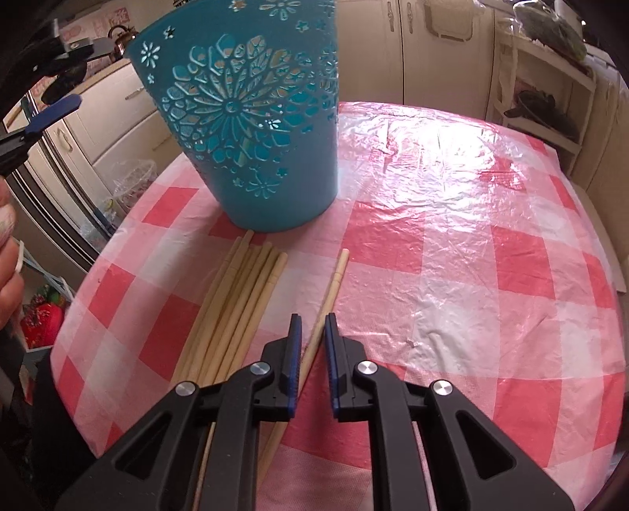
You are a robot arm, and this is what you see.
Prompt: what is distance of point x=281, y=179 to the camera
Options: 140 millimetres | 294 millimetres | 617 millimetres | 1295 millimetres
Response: 140 millimetres

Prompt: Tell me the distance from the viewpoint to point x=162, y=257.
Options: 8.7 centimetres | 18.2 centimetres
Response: 18.2 centimetres

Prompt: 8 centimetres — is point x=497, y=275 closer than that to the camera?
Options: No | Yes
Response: No

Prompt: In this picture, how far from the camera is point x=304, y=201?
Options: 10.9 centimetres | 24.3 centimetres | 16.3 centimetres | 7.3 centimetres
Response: 16.3 centimetres

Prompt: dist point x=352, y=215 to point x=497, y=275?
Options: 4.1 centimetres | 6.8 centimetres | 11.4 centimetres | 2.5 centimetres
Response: 11.4 centimetres

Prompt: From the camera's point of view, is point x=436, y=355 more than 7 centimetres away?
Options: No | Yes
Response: Yes

